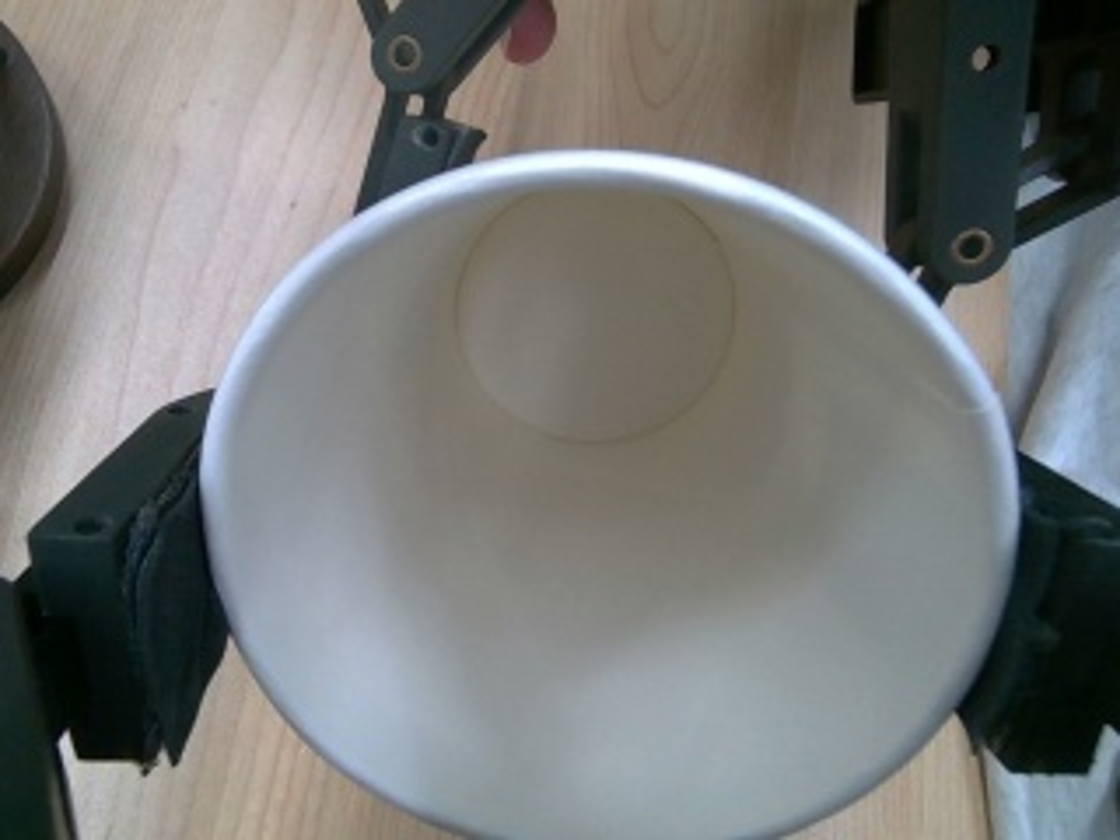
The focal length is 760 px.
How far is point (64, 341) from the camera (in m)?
0.19
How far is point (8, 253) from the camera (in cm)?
18.0
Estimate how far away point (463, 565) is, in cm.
10.4
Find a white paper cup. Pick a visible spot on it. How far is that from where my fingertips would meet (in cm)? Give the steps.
Where the fingertips would meet: at (534, 463), depth ~ 11.2 cm
White paper cup: at (610, 481), depth ~ 12.7 cm
Ahead = object depth - fingertip depth = 12.7 - 11.2 = 1.5 cm
Right of the fingertips ~ 1.4 cm
Down from the fingertips ~ 0.4 cm
Straight-line distance = sqrt(ahead**2 + right**2 + down**2) = sqrt(1.5**2 + 1.4**2 + 0.4**2) = 2.1 cm
